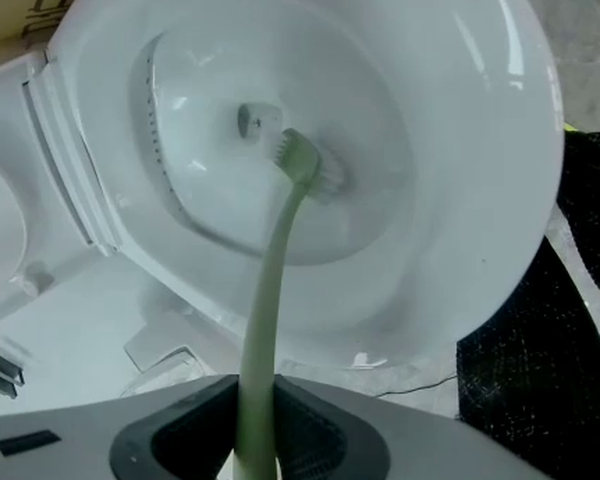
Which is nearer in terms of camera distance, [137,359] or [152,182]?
[152,182]

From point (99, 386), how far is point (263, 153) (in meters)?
1.582

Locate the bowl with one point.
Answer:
(494,86)

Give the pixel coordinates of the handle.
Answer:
(266, 324)

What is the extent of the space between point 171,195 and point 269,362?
1.208 ft

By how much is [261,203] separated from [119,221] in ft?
0.796

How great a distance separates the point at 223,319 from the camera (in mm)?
213

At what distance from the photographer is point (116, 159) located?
0.246m

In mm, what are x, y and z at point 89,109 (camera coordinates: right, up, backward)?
(-262, 192, -177)

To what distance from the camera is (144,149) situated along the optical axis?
0.934 ft

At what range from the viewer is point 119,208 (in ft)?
0.866

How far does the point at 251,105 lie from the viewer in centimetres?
36.0

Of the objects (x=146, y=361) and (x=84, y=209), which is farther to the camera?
(x=146, y=361)

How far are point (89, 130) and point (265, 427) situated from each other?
0.389 m

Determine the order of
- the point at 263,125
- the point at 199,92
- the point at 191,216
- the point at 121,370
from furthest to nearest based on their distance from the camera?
the point at 121,370 → the point at 263,125 → the point at 191,216 → the point at 199,92

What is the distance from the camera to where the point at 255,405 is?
8.1 cm

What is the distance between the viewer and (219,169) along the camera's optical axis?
1.212 ft

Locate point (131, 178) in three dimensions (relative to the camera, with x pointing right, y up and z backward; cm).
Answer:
(-26.7, 11.2, -27.5)

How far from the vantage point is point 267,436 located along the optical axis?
7.3 centimetres
